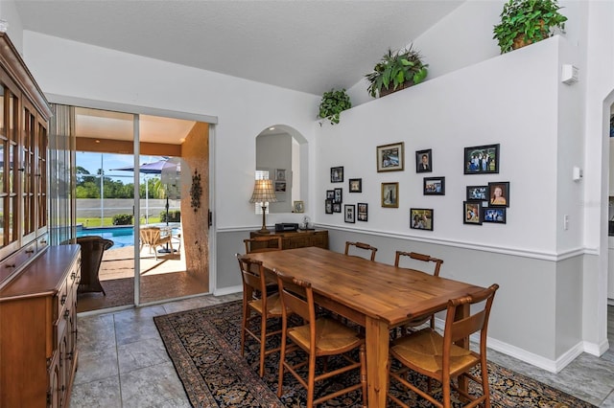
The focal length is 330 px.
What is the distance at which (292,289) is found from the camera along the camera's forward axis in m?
2.27

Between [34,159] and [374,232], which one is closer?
[34,159]

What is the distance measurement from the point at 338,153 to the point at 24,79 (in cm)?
355

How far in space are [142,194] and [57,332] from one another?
8.88 ft

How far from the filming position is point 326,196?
4.99 metres

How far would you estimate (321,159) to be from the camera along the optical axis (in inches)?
199

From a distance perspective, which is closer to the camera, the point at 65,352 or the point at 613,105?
the point at 65,352

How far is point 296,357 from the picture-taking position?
264 centimetres

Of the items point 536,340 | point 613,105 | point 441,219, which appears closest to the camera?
point 536,340

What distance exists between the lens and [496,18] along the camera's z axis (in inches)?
129

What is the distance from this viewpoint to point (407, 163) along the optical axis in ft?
12.2

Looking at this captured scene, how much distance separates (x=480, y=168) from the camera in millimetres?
3008

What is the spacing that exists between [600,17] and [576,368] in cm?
292

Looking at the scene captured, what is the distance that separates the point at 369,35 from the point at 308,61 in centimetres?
83

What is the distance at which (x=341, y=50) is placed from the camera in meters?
4.13

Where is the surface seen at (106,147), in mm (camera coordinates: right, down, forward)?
(-2288, -642, 3750)

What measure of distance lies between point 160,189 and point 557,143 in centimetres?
412

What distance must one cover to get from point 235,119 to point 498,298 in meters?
3.67

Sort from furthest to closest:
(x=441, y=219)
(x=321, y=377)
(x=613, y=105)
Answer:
1. (x=613, y=105)
2. (x=441, y=219)
3. (x=321, y=377)

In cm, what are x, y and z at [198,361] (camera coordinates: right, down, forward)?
(-87, 126, 261)

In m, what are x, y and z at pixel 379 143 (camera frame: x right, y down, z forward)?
(0.89, -0.75, 4.04)

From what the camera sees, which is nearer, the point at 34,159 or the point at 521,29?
the point at 34,159

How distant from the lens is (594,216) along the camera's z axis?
284 cm
